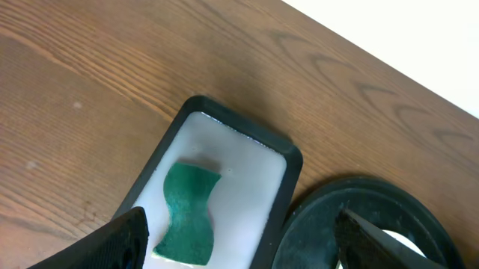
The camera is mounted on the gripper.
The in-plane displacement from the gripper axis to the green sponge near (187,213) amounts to 6.5 centimetres to the left and 14.5 centimetres down.
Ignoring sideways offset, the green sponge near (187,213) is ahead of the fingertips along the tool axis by 15.3 centimetres.
